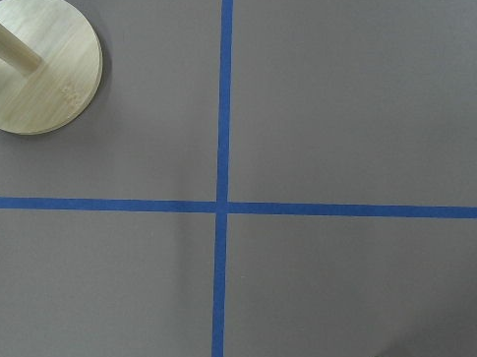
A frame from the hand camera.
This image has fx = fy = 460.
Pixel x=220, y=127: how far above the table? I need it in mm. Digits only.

0

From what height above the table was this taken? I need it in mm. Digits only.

400

